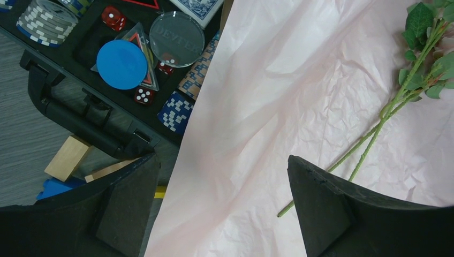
Prompt: Is the wooden block seen at (71, 153) in the direction the gripper goes when it moves left in the camera image?
(1) no
(2) yes
Response: (2)

Prompt: If the centre marker had to be moved to sit on the black case seen at (52, 63), should the marker go right or left?
(1) left
(2) right
Response: (1)

Prompt: Which sideways direction, right or left, would bring the gripper nearer to the wooden block seen at (71, 153) as the camera sees it?
(1) right
(2) left
Response: (2)

